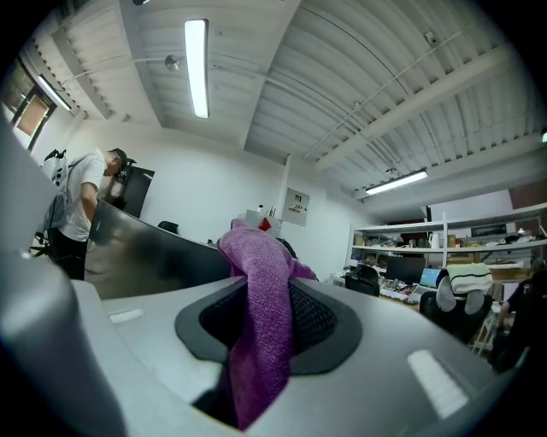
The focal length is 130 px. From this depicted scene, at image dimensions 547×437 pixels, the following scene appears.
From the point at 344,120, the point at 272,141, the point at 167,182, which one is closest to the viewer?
the point at 344,120

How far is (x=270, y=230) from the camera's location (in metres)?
1.517

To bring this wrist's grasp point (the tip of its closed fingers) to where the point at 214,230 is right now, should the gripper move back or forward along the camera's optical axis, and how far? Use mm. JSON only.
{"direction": "forward", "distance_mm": 1695}

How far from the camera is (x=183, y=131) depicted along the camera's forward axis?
176.1 cm

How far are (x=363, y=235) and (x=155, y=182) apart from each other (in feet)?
13.308

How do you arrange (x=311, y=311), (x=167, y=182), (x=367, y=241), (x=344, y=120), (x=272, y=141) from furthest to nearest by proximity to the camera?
(x=367, y=241), (x=272, y=141), (x=167, y=182), (x=344, y=120), (x=311, y=311)

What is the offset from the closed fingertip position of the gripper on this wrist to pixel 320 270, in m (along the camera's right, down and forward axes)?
(0.867, 0.938, 2.097)

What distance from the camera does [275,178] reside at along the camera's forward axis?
7.400 ft

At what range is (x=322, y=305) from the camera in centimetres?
6.7

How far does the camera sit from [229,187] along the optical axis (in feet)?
6.399

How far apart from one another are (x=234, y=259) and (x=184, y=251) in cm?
8.2

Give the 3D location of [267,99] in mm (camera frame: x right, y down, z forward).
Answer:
(-67, -1461, 1286)

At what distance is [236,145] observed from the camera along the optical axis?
6.806 feet

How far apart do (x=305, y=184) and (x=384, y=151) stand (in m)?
1.410

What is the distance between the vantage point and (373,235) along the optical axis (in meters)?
2.496

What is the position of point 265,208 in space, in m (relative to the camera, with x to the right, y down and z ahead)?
(-0.131, -0.127, 2.116)

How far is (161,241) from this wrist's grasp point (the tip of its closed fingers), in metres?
0.146

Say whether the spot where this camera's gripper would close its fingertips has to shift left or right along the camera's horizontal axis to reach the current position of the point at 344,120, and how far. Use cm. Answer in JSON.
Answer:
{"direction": "right", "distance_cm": 91.0}

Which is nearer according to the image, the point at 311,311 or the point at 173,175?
the point at 311,311

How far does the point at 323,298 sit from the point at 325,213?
2.436 meters

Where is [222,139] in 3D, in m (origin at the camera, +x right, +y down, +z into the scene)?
(-0.891, -1.356, 1.998)

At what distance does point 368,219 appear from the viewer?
3065 mm

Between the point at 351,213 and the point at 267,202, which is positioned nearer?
the point at 267,202

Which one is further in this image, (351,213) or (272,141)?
(351,213)

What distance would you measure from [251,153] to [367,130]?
1821 millimetres

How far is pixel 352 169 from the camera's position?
86.53 inches

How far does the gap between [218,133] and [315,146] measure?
5.573ft
